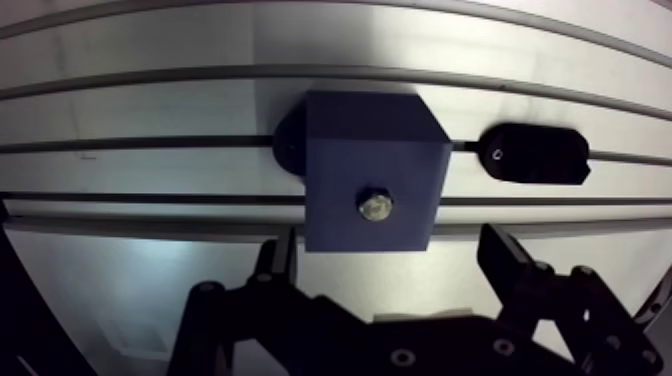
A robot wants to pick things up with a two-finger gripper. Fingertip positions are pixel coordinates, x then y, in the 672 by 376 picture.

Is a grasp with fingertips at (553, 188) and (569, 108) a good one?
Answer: Yes

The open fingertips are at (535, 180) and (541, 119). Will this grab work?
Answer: Yes

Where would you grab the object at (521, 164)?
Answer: [[540, 191], [549, 105]]

